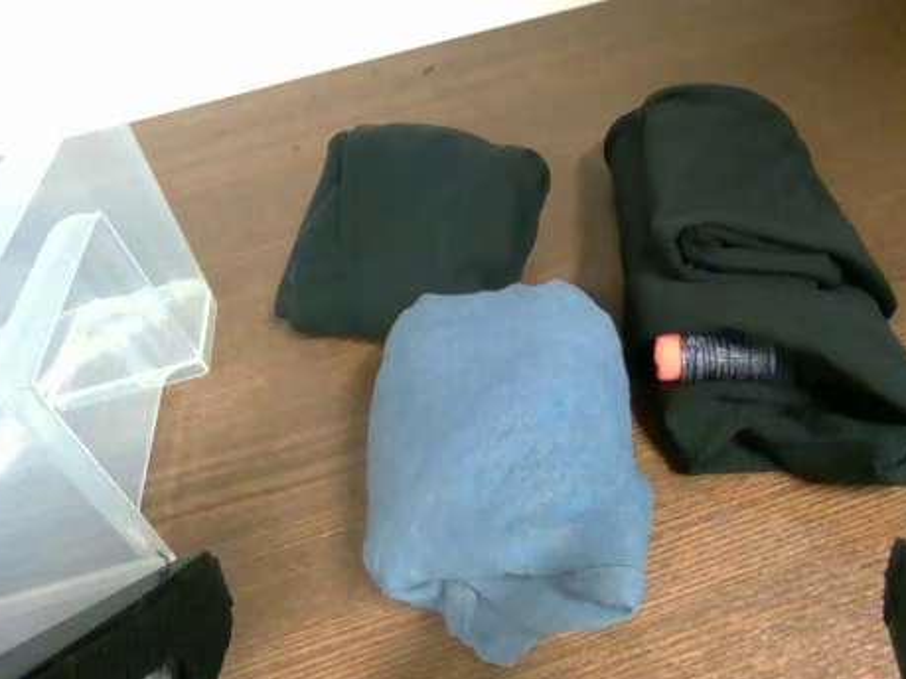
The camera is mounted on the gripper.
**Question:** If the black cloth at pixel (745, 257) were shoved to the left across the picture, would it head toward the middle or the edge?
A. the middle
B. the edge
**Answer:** A.

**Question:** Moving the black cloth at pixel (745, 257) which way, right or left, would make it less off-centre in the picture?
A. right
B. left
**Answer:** B.

